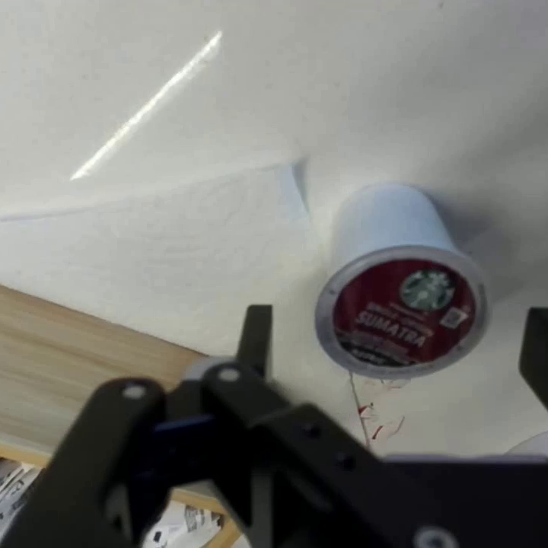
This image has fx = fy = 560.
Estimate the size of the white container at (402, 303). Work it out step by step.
True size ≈ 5.7 cm
Opposite edges: (387, 378), (427, 197)
Size in the image = sqrt((427 - 387)^2 + (378 - 197)^2) = 185 px
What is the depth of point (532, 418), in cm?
25.7
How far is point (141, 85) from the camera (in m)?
0.162
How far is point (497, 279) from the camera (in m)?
0.206
